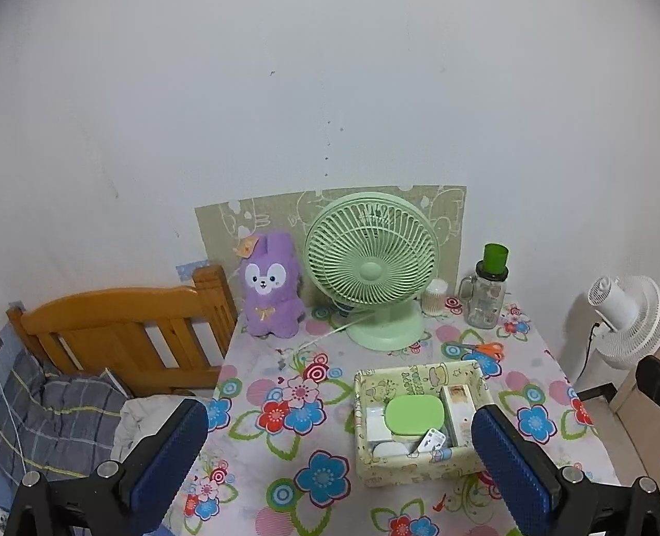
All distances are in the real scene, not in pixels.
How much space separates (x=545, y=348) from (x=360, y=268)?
458 millimetres

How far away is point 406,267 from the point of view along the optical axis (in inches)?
18.73

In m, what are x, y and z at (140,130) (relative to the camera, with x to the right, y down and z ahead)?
(-0.402, -0.310, 0.549)

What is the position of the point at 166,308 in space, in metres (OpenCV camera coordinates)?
(-0.415, 0.092, 0.728)

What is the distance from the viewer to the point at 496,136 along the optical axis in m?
0.577

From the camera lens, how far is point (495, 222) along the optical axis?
677 mm

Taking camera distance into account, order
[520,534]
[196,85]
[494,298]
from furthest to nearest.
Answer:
[494,298], [196,85], [520,534]

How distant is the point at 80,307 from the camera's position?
718 mm

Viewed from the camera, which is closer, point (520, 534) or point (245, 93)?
point (520, 534)

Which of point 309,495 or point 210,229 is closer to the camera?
point 309,495

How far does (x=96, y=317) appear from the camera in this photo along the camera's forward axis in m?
0.736

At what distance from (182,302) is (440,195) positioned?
0.649 metres

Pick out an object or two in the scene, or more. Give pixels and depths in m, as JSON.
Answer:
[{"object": "flower-print cloth", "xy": [282, 519], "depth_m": 0.335}, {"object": "pale yellow patterned storage box", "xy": [417, 467], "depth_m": 0.326}, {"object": "flat green rounded case", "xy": [414, 415], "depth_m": 0.428}, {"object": "mint-green desk fan", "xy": [371, 265], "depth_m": 0.477}, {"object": "tall cream carton", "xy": [458, 413], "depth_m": 0.404}]

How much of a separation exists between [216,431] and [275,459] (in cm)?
12.4

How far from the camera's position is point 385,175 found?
0.631 m

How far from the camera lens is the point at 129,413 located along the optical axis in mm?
614

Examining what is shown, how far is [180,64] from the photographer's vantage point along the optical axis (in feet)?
1.611

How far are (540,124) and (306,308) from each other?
0.715 metres
